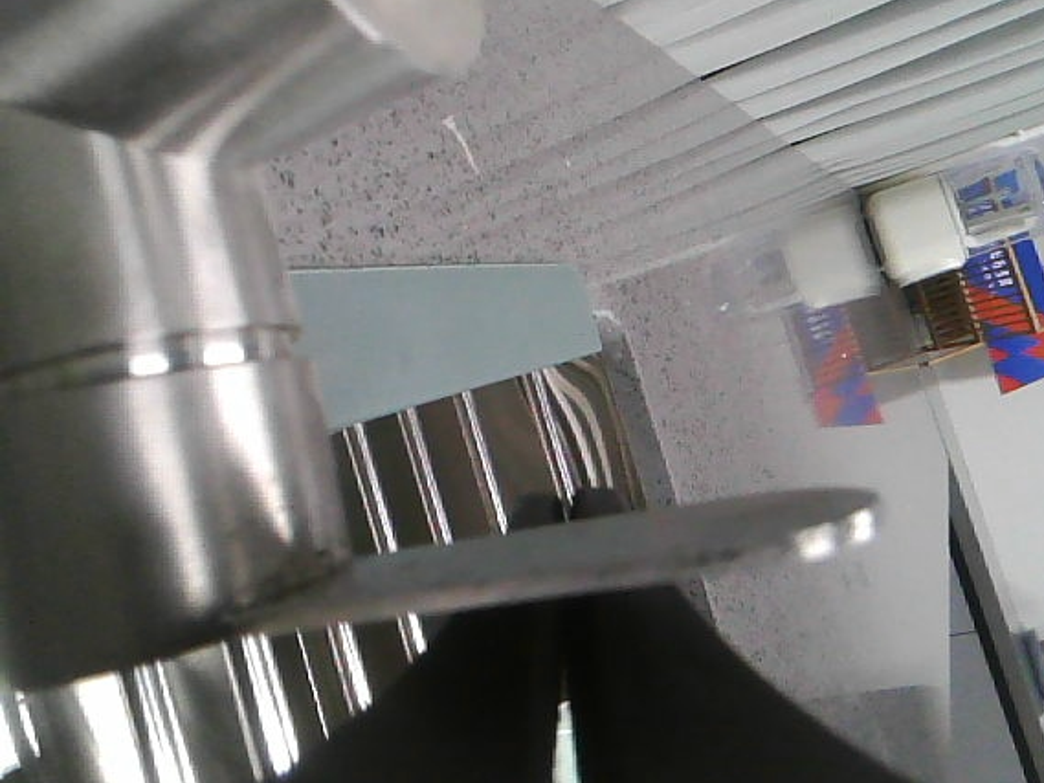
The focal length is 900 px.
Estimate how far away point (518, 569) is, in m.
0.092
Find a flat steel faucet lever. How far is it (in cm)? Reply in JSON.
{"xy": [736, 536], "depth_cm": 7.5}
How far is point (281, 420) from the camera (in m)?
0.108
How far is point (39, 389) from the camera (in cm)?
9.5
